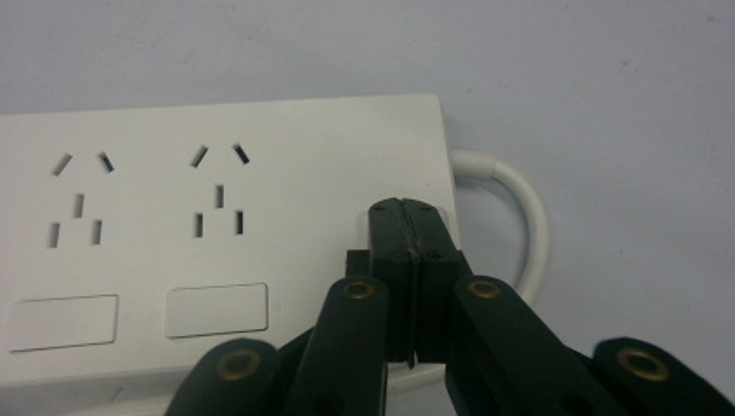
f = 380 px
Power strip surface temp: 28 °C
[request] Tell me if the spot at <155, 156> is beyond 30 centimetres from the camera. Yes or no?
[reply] No
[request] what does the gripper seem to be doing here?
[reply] Pressing or reaching for the power strip
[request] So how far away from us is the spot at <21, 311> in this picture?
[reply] Its depth is about 10.9 centimetres.
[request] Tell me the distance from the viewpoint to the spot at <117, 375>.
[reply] The camera is 10.7 centimetres from the spot at <117, 375>.
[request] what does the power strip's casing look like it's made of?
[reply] White plastic
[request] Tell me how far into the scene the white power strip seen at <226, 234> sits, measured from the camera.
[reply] I'd estimate 11.8 centimetres.
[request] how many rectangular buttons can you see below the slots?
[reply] There are two rectangular buttons.
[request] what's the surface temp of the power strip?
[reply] 28 °C
